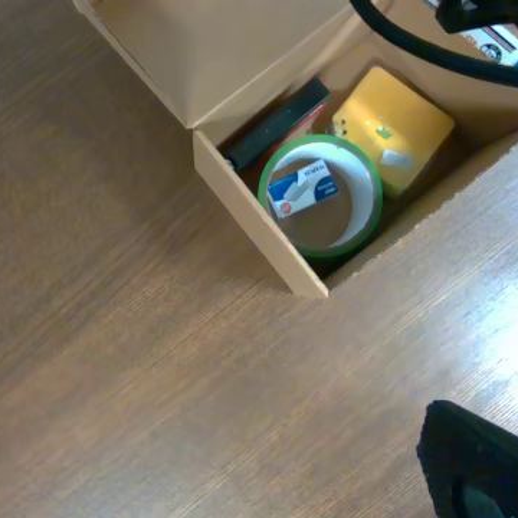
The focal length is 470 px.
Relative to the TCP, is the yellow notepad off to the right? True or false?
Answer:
true
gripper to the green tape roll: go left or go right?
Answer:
right
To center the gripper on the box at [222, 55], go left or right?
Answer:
right
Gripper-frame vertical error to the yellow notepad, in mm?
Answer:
up 9mm
